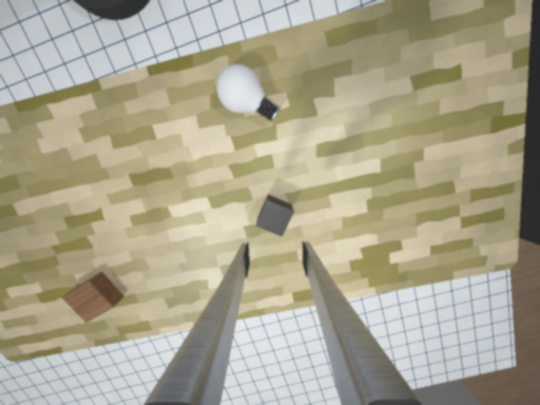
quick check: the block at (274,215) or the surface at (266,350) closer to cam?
The block at (274,215)
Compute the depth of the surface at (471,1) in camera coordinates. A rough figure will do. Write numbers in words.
One hundred eighty-seven millimetres
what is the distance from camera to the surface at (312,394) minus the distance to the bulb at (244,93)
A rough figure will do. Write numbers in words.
One hundred twenty-six millimetres
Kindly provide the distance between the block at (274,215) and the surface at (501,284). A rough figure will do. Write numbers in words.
Two hundred eighty-six millimetres
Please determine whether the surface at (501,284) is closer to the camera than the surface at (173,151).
No
